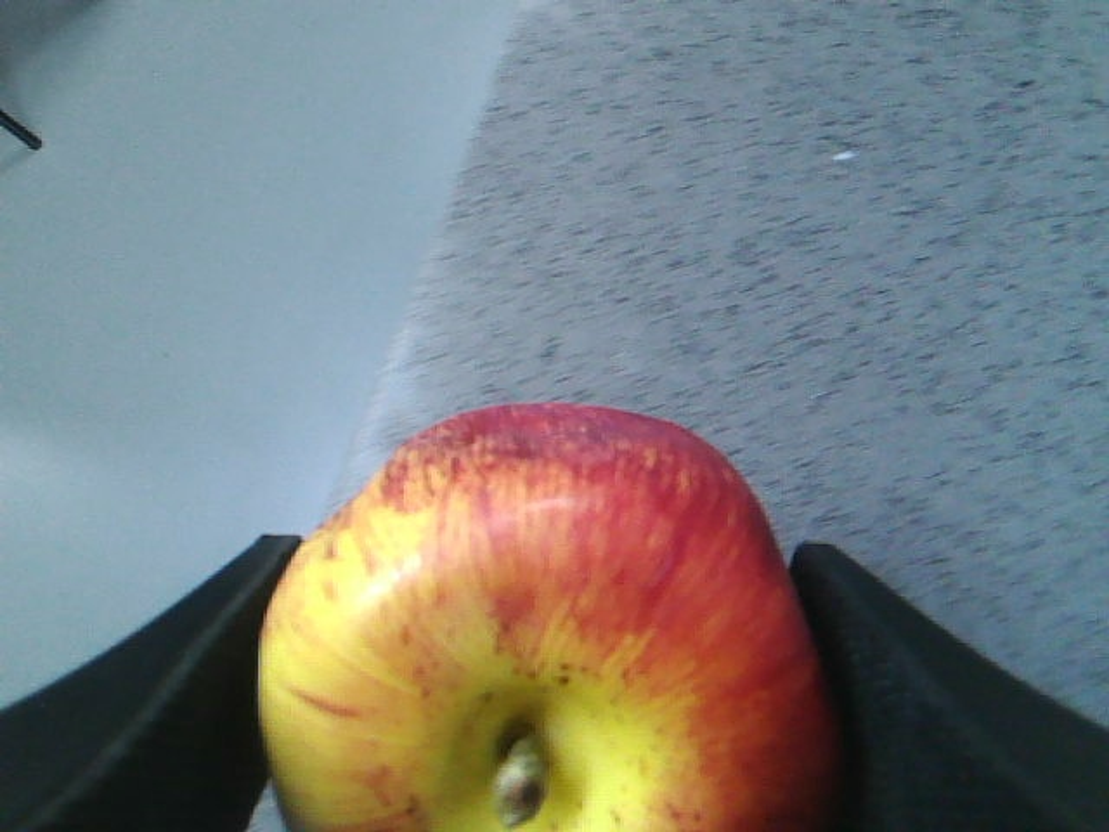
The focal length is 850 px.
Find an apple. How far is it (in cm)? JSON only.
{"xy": [544, 631], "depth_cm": 8.5}
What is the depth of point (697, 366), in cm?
28.4
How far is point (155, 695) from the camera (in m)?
0.077
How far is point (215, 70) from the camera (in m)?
1.367
